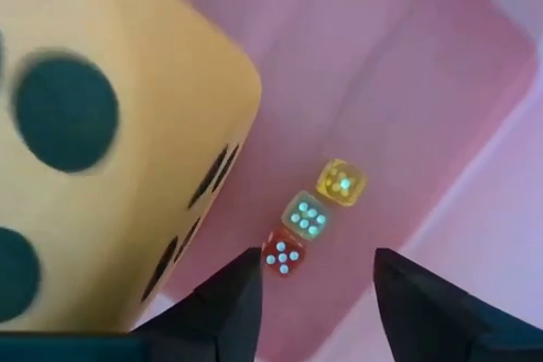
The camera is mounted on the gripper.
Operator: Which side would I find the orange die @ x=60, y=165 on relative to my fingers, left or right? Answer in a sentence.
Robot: The lateral correction needed for the orange die @ x=60, y=165 is to the left.
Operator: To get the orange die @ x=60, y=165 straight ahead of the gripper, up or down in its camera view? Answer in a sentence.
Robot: For the fingers to point right at the orange die @ x=60, y=165, the wrist-cam view says move up.
